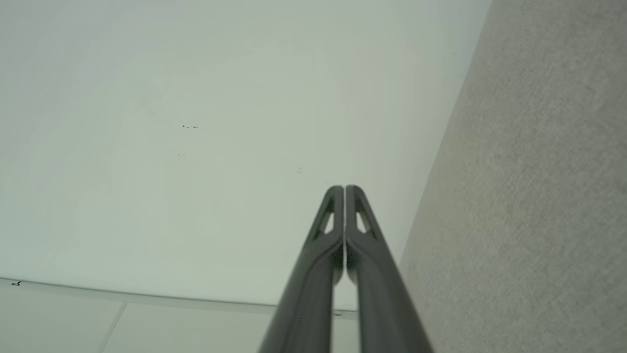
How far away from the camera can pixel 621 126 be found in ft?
0.448

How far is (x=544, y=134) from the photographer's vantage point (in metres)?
0.193

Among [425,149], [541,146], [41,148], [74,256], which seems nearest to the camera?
[541,146]

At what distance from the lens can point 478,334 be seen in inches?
9.86

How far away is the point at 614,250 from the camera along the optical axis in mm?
134

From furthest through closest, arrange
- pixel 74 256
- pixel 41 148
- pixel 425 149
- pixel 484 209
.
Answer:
1. pixel 74 256
2. pixel 41 148
3. pixel 425 149
4. pixel 484 209

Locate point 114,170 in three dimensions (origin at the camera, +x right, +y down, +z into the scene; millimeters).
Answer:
(-494, -15, 782)

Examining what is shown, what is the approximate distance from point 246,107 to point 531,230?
583 mm

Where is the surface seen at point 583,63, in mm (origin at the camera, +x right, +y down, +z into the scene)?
(166, -70, 165)

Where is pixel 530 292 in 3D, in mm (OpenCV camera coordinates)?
(150, 80, 190)

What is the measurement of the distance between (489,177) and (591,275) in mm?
127

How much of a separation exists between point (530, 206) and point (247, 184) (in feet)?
2.121

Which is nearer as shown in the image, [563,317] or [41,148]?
[563,317]

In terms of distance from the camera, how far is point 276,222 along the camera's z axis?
0.816 metres

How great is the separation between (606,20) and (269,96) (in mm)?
561

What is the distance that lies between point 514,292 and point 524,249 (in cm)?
3.5

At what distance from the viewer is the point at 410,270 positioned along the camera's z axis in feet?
1.586

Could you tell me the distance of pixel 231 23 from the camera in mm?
569

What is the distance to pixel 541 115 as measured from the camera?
0.653 feet

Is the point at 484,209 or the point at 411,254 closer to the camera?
the point at 484,209

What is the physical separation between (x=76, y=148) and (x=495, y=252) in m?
0.913

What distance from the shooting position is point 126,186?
0.803m

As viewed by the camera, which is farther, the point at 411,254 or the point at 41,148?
the point at 41,148
